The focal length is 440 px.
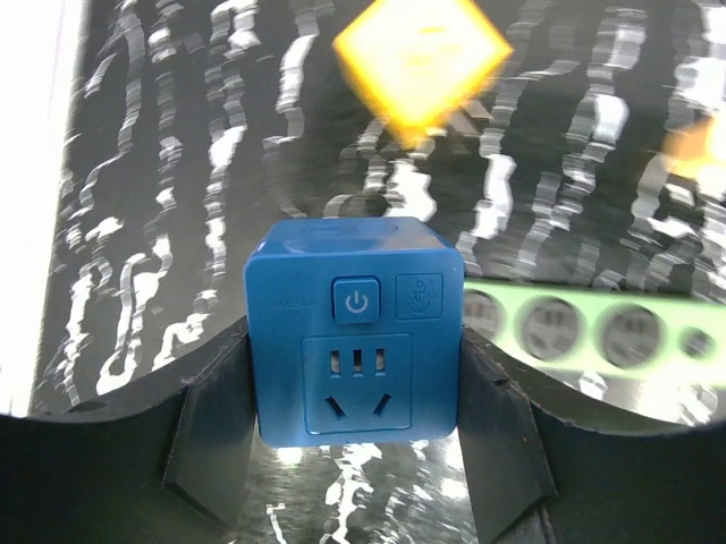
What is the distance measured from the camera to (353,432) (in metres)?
0.128

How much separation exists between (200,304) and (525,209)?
0.732ft

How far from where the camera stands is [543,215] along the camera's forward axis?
27.6 cm

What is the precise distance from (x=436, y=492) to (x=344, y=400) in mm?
209

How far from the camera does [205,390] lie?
91 mm

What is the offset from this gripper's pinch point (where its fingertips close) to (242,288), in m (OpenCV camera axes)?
(-0.080, -0.011, 0.148)

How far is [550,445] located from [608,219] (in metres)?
0.244

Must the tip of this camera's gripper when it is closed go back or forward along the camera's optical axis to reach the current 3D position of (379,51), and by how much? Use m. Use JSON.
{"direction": "forward", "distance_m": 0.072}

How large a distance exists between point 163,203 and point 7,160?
11.9cm

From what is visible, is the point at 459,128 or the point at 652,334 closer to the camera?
the point at 652,334

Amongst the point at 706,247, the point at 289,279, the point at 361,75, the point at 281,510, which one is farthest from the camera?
the point at 281,510

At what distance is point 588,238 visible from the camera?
27.5 cm

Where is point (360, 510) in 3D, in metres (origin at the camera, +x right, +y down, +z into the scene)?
(-0.003, 0.161, 0.301)

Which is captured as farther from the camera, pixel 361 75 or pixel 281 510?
pixel 281 510

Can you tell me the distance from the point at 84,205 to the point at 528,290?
29.8 centimetres

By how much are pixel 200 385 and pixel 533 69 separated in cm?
27.3

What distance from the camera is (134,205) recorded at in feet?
0.985

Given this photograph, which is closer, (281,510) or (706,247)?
(706,247)

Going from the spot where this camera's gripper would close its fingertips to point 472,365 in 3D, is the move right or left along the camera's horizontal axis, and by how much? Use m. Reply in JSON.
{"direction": "right", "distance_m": 0.031}

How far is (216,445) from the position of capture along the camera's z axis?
3.86 inches

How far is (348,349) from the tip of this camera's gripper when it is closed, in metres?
0.027

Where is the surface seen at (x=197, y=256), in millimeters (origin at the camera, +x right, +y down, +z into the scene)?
(-113, -13, 299)

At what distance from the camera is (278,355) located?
0.122 m

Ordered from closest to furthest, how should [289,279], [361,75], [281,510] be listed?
[289,279]
[361,75]
[281,510]

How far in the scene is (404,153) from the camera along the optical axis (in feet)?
0.924

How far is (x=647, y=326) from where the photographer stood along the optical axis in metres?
0.246

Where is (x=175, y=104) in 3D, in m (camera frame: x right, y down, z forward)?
(-0.127, -0.115, 0.293)
